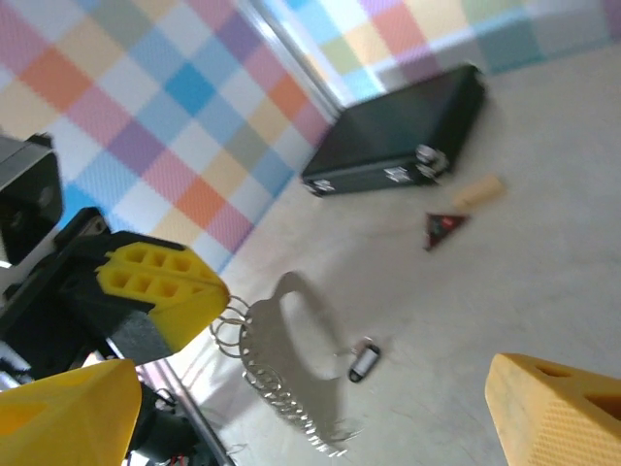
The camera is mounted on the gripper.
The scene depth at the spot at (561, 298) is 338 mm.
The camera's distance to the spot at (604, 295) comes out to 317 mm.
In terms of distance to the camera, between the spot at (461, 347) and the small dark oval tag at (363, 361) the larger belongs to the small dark oval tag at (363, 361).
The spot at (483, 71) sits 679 mm from the camera.
